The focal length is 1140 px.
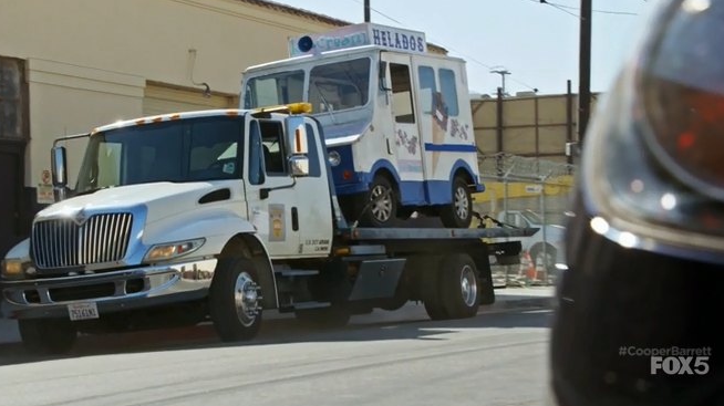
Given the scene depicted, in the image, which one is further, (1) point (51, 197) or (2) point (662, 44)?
(1) point (51, 197)

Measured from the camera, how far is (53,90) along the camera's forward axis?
1781cm

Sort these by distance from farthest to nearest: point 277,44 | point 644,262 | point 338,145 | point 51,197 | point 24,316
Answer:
point 277,44 > point 51,197 > point 338,145 > point 24,316 > point 644,262

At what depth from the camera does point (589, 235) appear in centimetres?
198

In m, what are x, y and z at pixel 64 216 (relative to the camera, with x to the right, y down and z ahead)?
(-3.08, 0.14, 11.80)

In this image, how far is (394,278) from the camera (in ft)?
49.2

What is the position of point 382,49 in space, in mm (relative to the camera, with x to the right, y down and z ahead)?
(263, -1976, 14660)

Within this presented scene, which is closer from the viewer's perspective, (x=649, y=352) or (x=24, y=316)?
(x=649, y=352)

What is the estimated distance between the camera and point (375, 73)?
14.5 metres

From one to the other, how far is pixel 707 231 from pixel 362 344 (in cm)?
916

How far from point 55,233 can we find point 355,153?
407 cm

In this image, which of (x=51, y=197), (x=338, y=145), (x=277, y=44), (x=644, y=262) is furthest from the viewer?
(x=277, y=44)

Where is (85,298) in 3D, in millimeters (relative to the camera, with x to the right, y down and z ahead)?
(-2806, 967, 11572)

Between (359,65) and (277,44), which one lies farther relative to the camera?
(277,44)

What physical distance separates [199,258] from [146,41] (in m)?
8.96

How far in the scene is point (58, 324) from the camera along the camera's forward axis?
493 inches

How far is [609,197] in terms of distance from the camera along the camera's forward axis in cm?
195

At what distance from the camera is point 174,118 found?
12930mm

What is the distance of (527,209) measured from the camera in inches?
979

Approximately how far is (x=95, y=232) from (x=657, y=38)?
10.2 m

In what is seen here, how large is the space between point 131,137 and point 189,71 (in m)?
7.59

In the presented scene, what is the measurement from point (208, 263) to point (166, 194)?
2.86 ft

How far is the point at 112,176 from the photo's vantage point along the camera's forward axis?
42.7ft
